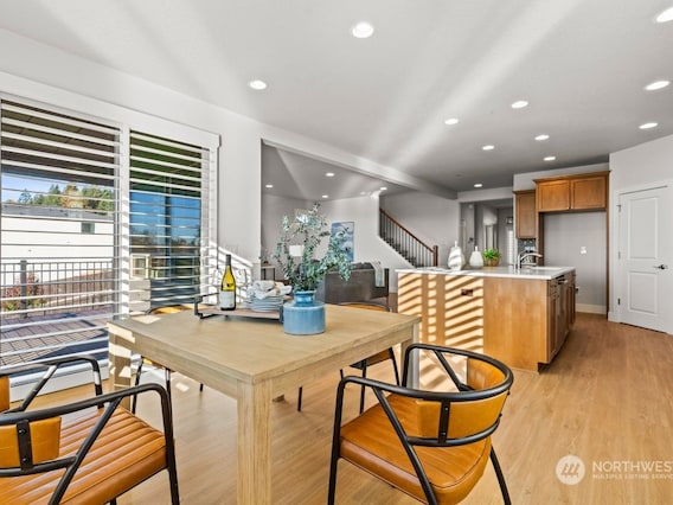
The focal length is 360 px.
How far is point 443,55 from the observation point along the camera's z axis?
2830mm

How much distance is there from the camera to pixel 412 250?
10.2 meters

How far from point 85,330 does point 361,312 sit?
94.2 inches

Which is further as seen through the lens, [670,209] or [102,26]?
[670,209]

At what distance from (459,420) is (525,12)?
101 inches

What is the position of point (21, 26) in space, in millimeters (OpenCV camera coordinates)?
(-2223, -1594, 2423)

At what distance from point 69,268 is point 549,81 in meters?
4.46

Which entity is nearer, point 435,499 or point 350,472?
point 435,499

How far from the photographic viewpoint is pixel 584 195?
6142 millimetres

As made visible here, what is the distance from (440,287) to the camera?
3949 mm

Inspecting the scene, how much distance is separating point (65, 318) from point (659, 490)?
3821mm

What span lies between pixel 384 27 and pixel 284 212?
7.89 m

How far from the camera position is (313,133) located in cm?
477

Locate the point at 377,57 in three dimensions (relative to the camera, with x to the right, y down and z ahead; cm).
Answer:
(33, -157, 289)

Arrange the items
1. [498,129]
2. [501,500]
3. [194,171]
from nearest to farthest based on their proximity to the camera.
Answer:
[501,500], [194,171], [498,129]

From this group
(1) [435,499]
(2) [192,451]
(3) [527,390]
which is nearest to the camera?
(1) [435,499]

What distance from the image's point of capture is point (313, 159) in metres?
5.44

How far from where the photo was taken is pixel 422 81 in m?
3.28

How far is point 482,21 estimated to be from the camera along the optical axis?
2443mm

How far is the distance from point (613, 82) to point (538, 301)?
2.12m

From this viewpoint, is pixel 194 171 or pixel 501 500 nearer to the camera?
pixel 501 500

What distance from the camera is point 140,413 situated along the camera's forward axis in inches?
93.9

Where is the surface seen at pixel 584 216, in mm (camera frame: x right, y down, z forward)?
(4564, -668, 6761)
